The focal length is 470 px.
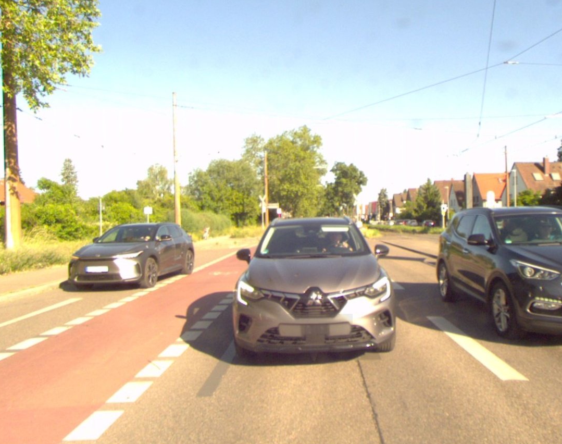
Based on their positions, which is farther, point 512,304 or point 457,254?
point 457,254

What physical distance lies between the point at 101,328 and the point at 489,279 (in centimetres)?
610

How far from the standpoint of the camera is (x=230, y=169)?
221 ft

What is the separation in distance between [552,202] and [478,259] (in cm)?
4581

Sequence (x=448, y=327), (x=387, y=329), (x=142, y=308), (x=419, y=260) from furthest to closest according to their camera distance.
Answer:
(x=419, y=260), (x=142, y=308), (x=448, y=327), (x=387, y=329)

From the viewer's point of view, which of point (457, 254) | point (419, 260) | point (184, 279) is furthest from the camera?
point (419, 260)

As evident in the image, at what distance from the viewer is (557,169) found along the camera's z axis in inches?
2713

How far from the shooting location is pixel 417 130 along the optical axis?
20.1m

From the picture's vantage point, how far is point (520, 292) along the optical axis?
5358 mm

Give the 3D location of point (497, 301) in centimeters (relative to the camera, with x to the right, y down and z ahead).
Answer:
(272, 100, 572)

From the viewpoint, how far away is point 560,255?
607 cm

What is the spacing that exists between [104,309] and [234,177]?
56556 mm

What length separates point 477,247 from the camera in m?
6.66

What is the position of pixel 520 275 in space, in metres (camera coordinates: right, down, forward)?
(2.92, 0.65, 5.53)

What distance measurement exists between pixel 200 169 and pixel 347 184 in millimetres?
19931

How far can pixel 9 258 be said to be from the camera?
14.7 m

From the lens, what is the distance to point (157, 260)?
12060 millimetres

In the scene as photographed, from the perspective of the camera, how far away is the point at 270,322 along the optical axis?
15.3 feet

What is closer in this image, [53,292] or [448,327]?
[448,327]

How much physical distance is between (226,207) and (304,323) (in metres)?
58.9

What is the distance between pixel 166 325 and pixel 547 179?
73.0m

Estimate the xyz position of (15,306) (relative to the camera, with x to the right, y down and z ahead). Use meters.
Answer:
(-5.64, 1.82, 10.62)

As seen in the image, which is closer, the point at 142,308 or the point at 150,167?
the point at 142,308
